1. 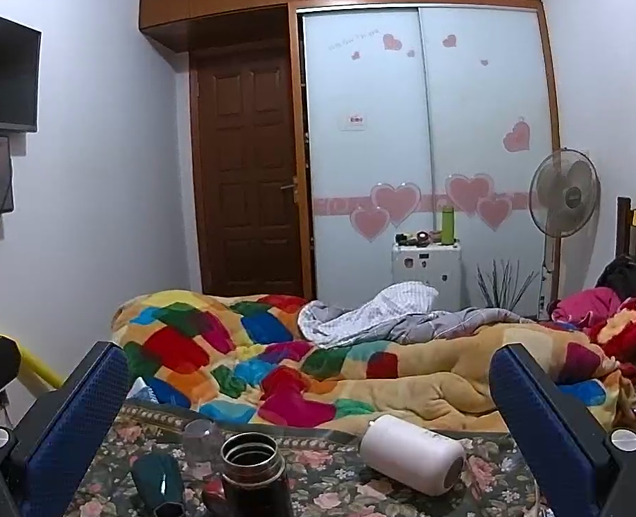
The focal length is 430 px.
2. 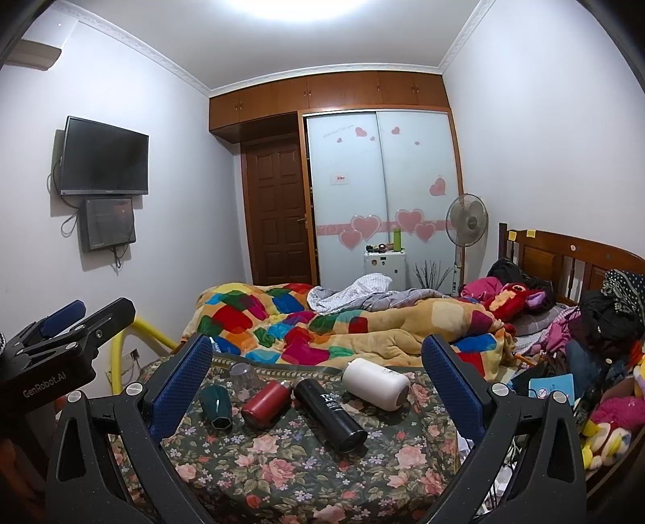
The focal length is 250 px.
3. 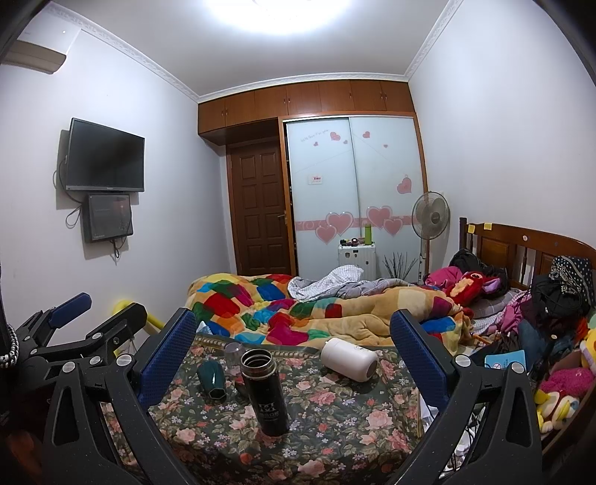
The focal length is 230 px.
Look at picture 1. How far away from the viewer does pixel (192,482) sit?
Its depth is about 56.7 cm.
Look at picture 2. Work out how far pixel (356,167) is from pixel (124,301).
Just about 233.4 cm.
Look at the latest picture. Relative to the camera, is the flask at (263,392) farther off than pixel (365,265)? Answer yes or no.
No.
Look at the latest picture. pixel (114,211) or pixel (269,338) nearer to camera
Pixel (269,338) is closer.
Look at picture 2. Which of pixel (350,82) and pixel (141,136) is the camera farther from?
Pixel (350,82), I'd say.
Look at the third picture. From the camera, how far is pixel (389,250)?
Roughly 229.4 cm.
